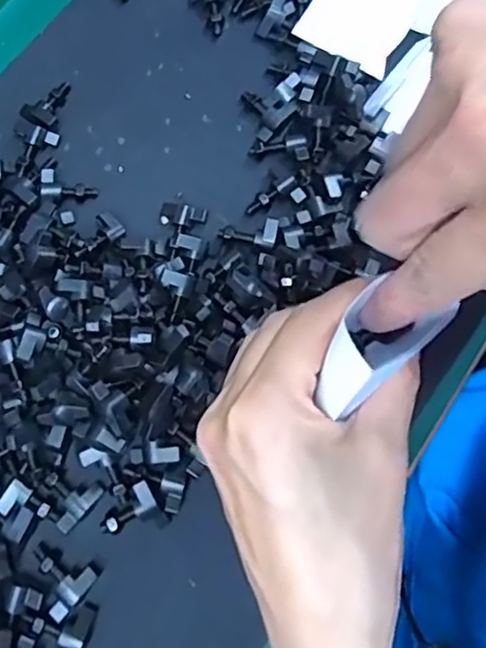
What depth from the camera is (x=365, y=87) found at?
354 mm

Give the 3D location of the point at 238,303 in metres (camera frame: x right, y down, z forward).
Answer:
(-0.004, -0.013, 0.322)

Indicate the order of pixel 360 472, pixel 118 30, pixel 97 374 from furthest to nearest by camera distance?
pixel 118 30
pixel 97 374
pixel 360 472

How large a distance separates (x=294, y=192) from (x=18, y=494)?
209 millimetres

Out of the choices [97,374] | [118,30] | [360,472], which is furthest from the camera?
[118,30]

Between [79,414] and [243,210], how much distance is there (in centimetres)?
14.0

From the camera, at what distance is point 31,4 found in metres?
0.357

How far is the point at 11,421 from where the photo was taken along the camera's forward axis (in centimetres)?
30.5

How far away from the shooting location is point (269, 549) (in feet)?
0.712

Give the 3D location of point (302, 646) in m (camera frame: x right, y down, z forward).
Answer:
(0.016, 0.095, 0.217)

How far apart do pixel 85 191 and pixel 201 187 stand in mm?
66

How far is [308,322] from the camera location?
0.743 ft

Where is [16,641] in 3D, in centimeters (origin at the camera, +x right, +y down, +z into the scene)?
(-10.5, 14.0, 30.4)

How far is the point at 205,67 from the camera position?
0.357 m

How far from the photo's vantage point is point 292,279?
324 millimetres

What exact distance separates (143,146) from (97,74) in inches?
2.29

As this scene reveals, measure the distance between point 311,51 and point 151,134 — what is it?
10.6 centimetres

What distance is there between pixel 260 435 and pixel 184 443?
0.123m

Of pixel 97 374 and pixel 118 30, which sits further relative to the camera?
pixel 118 30

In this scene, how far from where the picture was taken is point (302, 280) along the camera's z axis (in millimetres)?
325

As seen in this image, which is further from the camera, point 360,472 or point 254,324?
point 254,324

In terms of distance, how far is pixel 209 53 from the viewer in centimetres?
35.8
